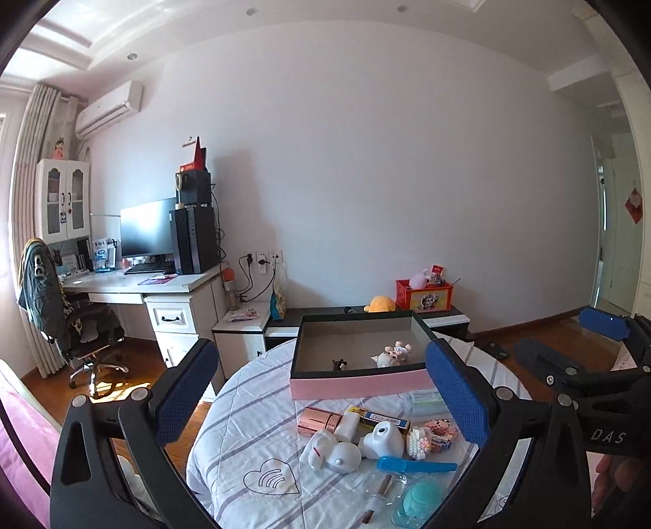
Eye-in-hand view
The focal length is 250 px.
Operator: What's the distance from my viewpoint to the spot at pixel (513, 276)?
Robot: approximately 1.61 m
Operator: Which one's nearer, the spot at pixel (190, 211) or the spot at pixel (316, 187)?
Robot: the spot at pixel (190, 211)
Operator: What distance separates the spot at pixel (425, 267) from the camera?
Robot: approximately 1.60 m
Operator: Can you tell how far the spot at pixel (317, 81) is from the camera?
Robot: approximately 1.36 m
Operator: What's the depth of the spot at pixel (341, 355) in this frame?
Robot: approximately 0.51 m
